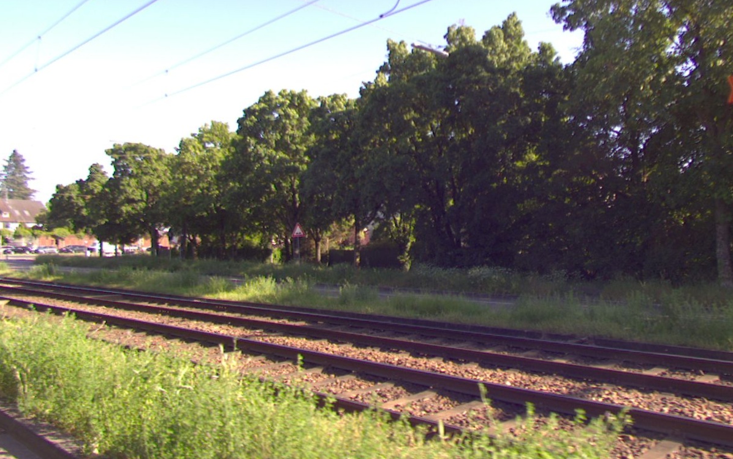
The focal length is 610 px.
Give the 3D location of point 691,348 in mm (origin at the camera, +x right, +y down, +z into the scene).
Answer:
(4732, 1687, 8442)

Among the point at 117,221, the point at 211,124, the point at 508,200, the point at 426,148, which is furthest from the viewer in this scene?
the point at 117,221

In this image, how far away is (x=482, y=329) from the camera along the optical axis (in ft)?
36.3

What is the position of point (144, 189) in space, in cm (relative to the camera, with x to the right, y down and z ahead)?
(-2118, -373, 6206)

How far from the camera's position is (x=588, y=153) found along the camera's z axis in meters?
25.9

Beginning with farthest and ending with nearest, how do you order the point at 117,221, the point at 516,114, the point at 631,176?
the point at 117,221 → the point at 516,114 → the point at 631,176

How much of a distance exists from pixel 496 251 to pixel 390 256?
2630cm

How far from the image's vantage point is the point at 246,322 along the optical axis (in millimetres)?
14740

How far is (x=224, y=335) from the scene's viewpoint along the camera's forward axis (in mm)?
11783

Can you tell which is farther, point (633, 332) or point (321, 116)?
point (321, 116)

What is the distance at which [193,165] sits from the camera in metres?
49.4

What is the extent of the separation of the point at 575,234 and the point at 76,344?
66.1ft

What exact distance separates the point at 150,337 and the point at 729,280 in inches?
724

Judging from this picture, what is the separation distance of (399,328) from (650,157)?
16.1m

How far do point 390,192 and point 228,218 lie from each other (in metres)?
27.7

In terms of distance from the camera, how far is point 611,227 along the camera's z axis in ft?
81.6

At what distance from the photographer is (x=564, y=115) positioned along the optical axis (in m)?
22.0

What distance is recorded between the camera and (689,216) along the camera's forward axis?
21064 mm

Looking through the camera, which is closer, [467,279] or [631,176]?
[631,176]

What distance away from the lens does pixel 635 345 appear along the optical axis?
8.84 m

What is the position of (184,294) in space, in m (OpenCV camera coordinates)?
(-5.83, 2.04, 20.59)

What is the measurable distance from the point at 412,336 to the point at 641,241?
16.2m
